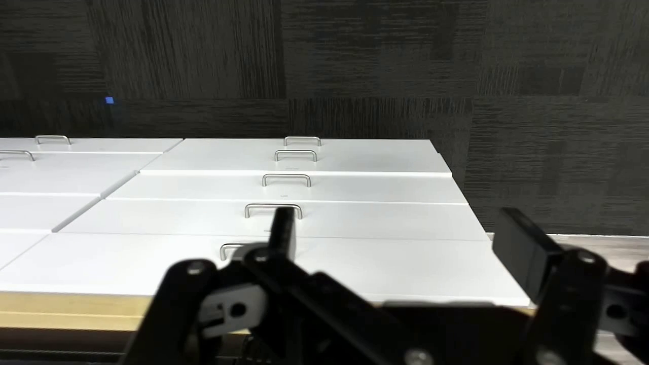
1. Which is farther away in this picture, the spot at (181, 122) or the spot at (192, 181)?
The spot at (181, 122) is further.
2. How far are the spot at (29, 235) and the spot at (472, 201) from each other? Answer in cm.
The distance is about 128 cm.
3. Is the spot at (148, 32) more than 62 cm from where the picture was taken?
yes
